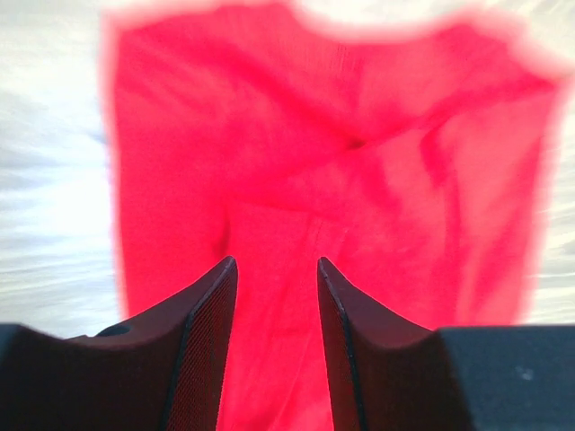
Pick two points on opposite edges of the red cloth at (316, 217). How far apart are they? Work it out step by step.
True size ≈ 27.9 cm
Opposite edges: (118, 217), (534, 217)
Apparent size = 534 - 118 = 416 px
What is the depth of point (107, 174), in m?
0.196
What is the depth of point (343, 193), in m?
0.222
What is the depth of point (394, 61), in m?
0.221
